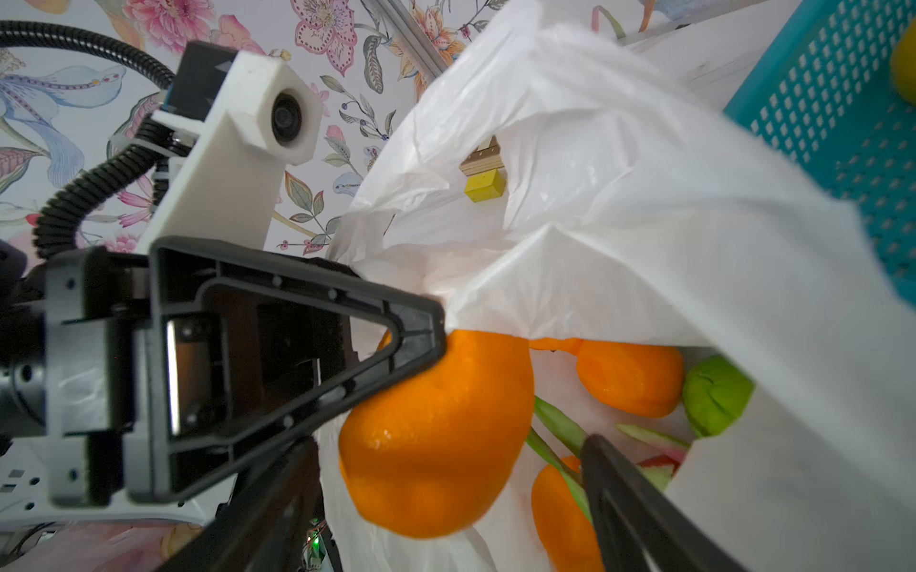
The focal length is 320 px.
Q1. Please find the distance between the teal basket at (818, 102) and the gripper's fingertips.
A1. 0.364 m

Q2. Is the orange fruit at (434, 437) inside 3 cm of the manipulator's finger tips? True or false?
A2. True

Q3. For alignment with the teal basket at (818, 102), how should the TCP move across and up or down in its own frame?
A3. 0.288 m right / 0.085 m up

